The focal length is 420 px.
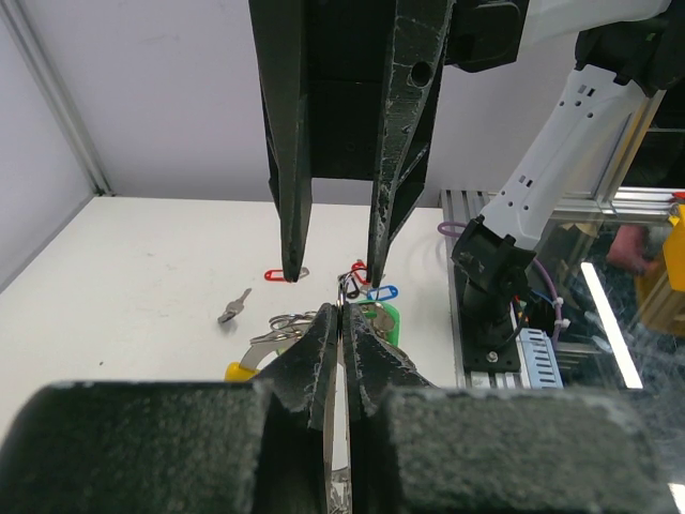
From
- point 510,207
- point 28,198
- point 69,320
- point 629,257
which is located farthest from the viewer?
point 28,198

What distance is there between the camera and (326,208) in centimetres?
79.1

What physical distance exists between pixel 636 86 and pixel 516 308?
309 mm

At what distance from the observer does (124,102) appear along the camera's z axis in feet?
2.545

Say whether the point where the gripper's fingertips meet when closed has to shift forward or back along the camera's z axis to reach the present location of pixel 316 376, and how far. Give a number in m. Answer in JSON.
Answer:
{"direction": "back", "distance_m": 0.067}

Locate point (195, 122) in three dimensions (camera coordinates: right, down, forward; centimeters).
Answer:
(-27.8, -26.1, 78.6)

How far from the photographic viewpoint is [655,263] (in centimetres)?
65.4

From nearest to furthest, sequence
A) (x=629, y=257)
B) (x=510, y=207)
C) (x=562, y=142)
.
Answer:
(x=562, y=142) < (x=510, y=207) < (x=629, y=257)

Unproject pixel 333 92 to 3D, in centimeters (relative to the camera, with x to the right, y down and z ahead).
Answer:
(-0.4, -7.3, 18.2)

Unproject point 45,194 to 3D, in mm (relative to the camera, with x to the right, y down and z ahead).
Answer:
(-553, -124, 772)

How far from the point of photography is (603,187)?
759mm

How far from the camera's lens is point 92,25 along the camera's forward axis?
690 millimetres

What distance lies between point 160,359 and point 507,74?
67.6 cm

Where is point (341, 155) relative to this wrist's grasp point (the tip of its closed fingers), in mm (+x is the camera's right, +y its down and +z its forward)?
(-1, -70, 57)

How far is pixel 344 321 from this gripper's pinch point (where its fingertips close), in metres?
0.025

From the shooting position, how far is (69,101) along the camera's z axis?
0.782 meters

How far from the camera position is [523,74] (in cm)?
66.6

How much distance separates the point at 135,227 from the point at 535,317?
698 millimetres

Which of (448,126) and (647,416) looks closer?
(647,416)

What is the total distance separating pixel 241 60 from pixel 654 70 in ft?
1.901

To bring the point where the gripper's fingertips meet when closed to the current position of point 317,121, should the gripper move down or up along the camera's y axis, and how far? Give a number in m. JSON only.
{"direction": "up", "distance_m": 0.082}

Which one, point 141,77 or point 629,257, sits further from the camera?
point 141,77

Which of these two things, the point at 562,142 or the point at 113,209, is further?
the point at 113,209

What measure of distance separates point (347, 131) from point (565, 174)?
1.113ft

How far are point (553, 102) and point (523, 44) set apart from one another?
46.5 cm

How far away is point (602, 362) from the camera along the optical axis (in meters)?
0.528

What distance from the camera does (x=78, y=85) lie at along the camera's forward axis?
0.764 metres
